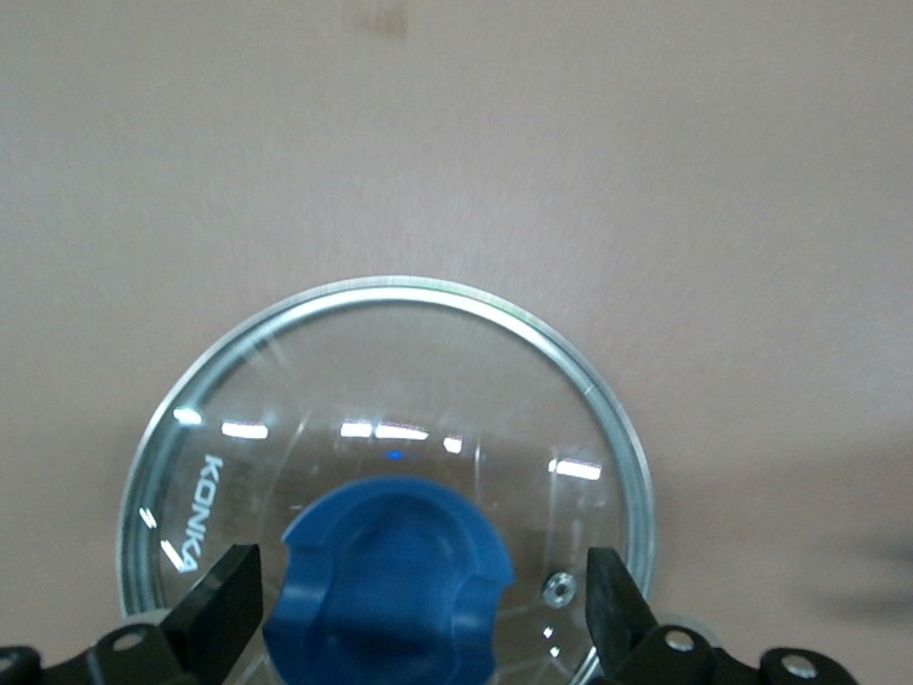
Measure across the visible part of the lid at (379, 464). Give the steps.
Real size ~ 16.9 cm
Edge pixels: (150, 421), (652, 517)
Size in pixels = sqrt((652 - 150)**2 + (517 - 421)**2) = 511 px
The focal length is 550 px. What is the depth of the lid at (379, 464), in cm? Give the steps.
Distance from the camera = focal length * real size / size in pixels = 550 * 16.9 / 511 = 18.2 cm
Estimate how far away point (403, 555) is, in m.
0.130
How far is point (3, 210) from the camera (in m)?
0.177
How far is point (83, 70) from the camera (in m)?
0.181
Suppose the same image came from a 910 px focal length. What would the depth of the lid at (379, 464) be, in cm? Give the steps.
Distance from the camera = focal length * real size / size in pixels = 910 * 16.9 / 511 = 30.1 cm
